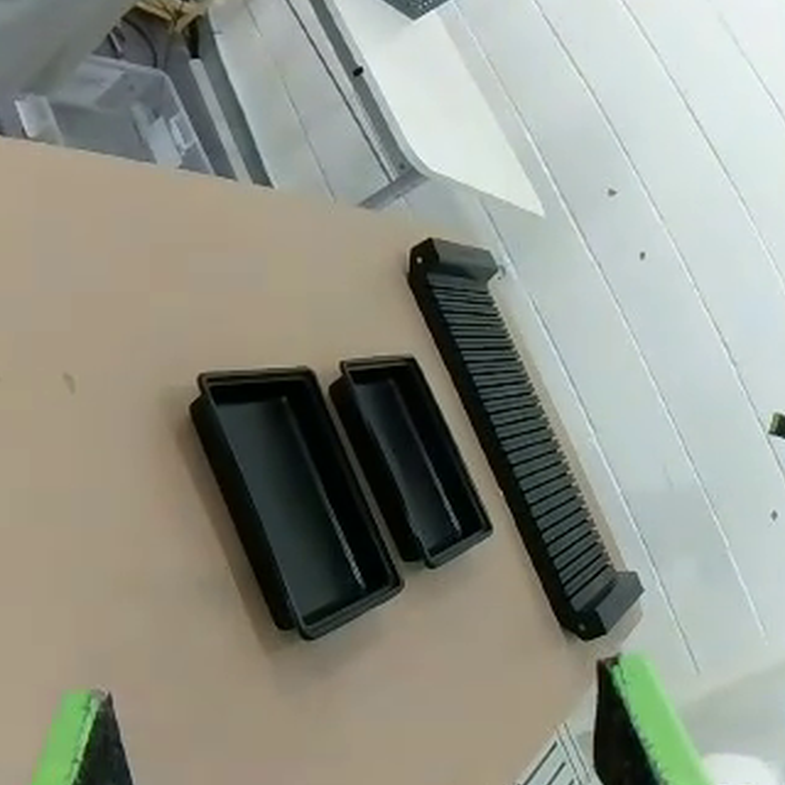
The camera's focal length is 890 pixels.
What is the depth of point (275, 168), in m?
2.46
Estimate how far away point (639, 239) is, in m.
1.98
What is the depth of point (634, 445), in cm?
203.3
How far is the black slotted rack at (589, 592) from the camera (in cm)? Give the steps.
True size: about 46.4 cm
Edges: (436, 242), (610, 626)
Apparent size = sqrt((610 - 436)^2 + (626 - 242)^2) = 422 px
Depth = focal length * true size / apparent size = 890 * 46.4 / 422 = 97.9 cm
